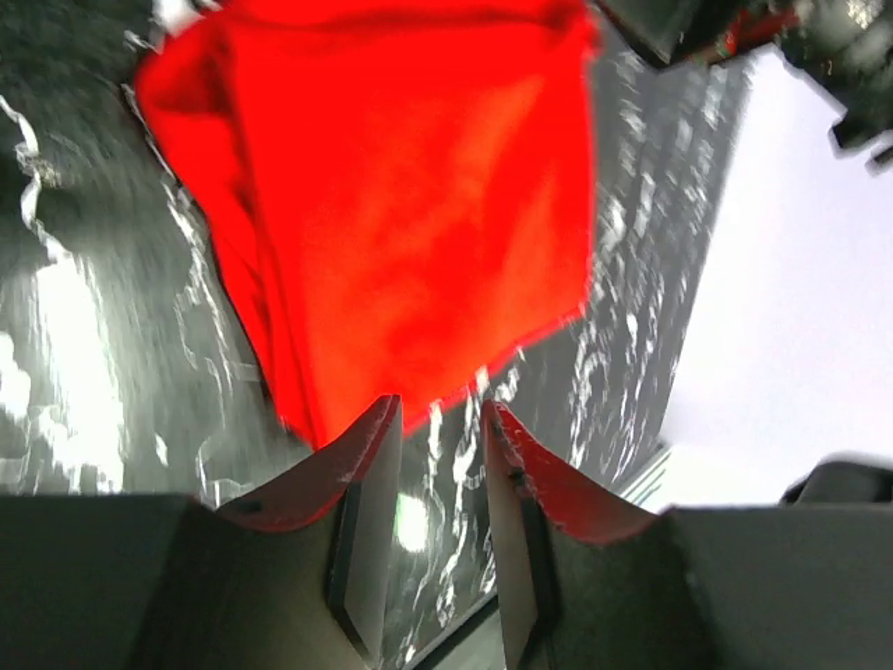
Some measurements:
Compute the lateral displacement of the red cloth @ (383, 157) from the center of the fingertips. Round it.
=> Left: 3 centimeters.
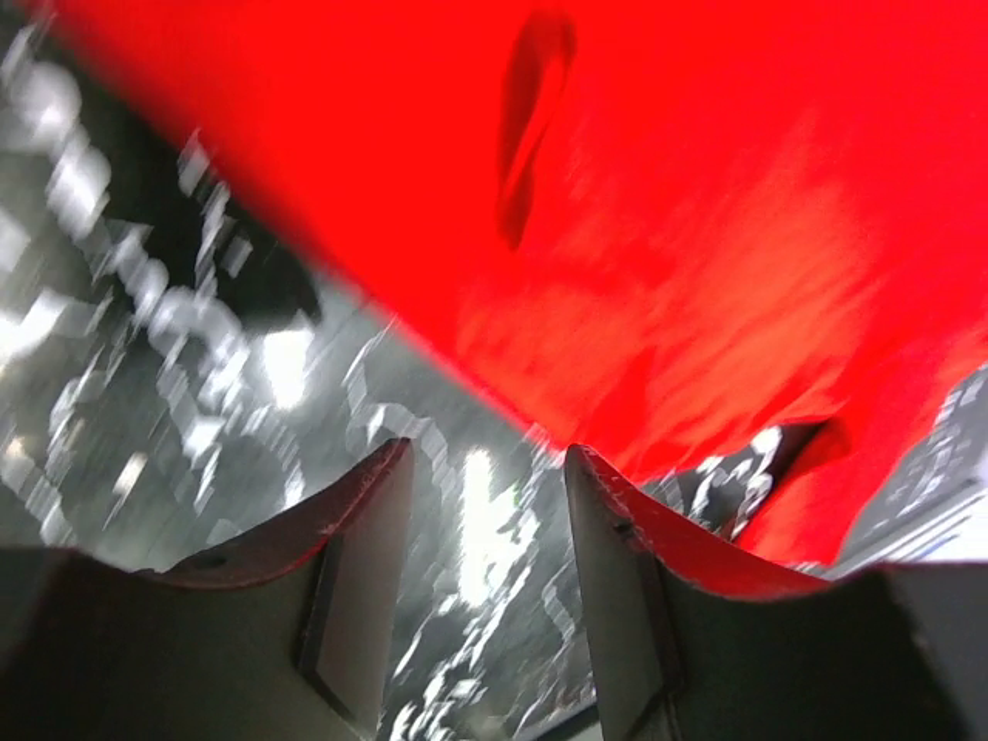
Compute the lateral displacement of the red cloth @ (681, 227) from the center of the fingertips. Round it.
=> Right: 7 centimeters.
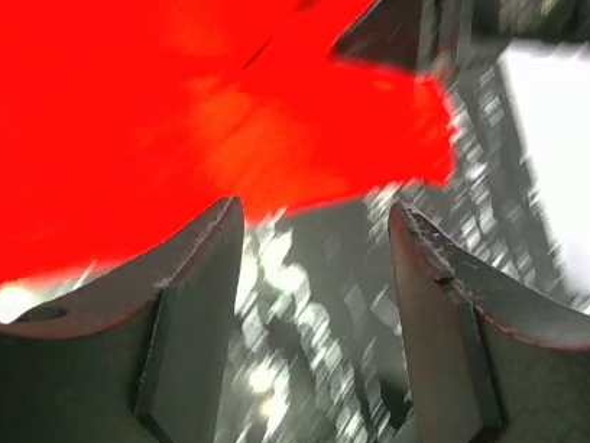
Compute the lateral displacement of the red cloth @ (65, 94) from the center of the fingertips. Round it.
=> Left: 17 centimeters.
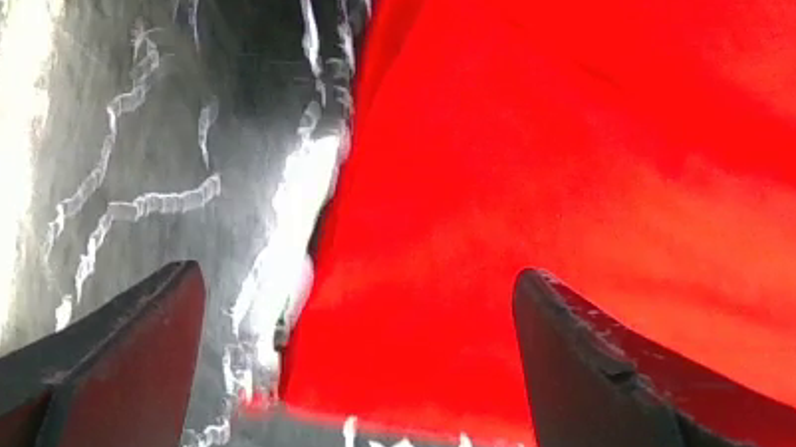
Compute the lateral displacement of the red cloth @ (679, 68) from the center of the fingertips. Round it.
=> Right: 10 centimeters.
